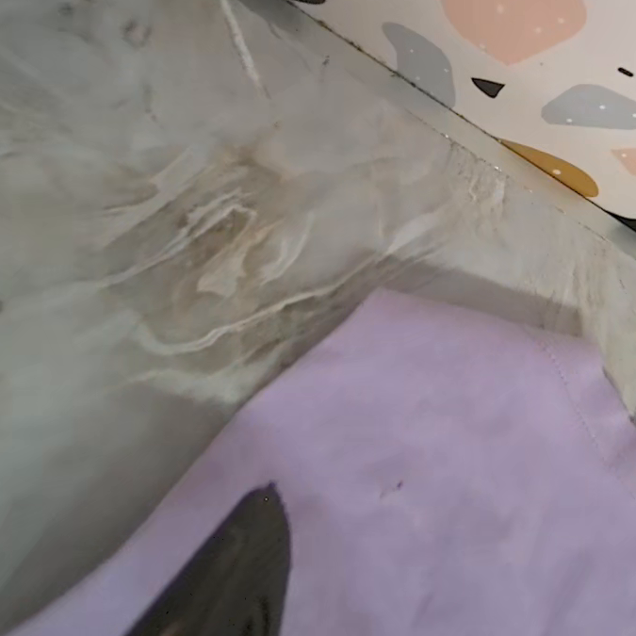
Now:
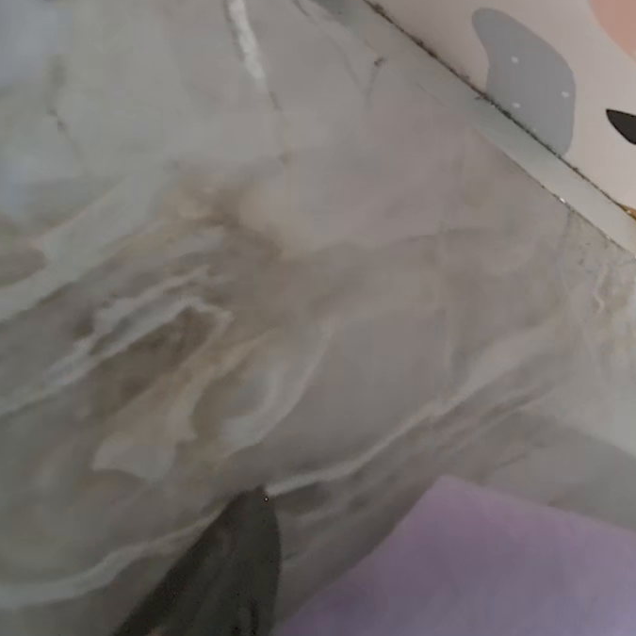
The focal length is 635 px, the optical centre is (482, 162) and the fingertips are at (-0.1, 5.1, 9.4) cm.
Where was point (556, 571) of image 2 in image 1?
[443, 331]
